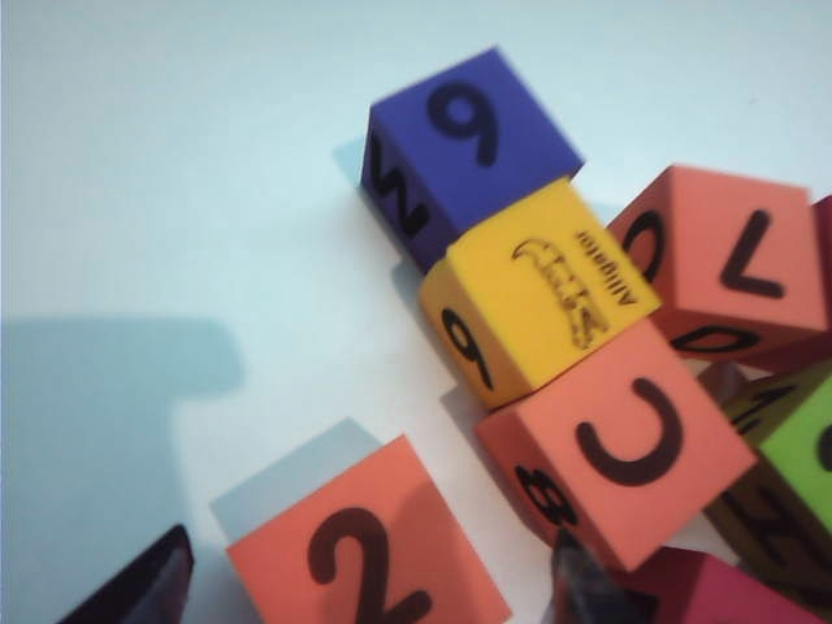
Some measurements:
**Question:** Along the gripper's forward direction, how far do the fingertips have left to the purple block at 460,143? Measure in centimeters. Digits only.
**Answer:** 12.1

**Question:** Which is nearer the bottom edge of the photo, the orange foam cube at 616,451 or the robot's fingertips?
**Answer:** the robot's fingertips

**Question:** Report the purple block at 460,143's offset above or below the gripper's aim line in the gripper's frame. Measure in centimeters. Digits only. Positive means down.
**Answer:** -3.7

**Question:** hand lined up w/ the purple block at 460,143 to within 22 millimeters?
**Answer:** nope

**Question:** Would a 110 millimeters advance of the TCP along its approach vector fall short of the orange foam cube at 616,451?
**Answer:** nope

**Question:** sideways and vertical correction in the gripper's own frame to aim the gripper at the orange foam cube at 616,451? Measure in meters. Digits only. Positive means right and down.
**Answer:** 0.060, 0.031

